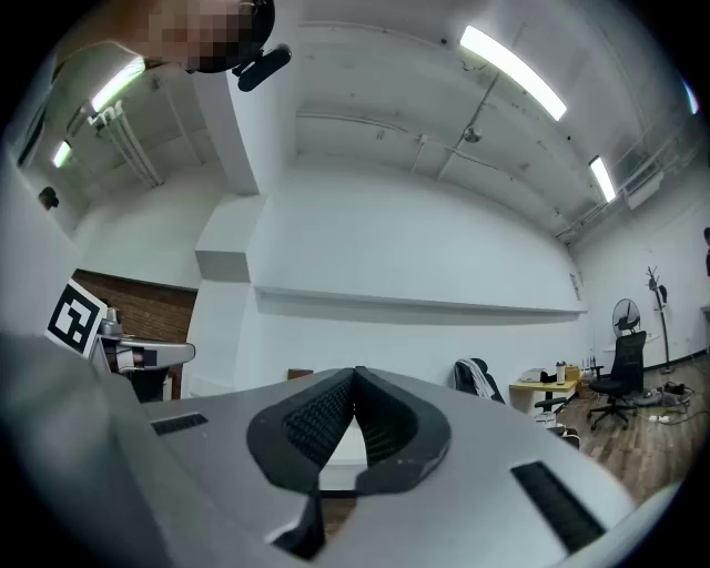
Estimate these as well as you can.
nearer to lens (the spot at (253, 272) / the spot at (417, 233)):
the spot at (253, 272)
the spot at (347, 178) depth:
148.0 cm
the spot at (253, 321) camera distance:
99.1 cm
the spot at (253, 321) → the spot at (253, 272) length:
32.0 cm
